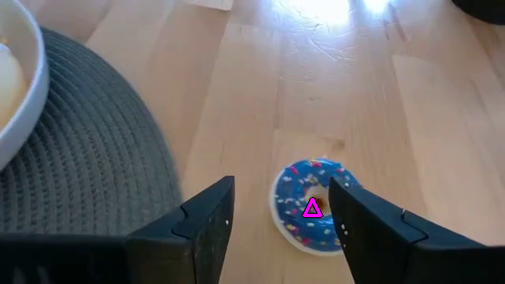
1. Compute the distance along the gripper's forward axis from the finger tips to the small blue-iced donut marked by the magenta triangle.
0.9 cm.
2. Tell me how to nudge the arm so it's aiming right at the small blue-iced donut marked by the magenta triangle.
Right: 1.7 cm, down: 1.5 cm.
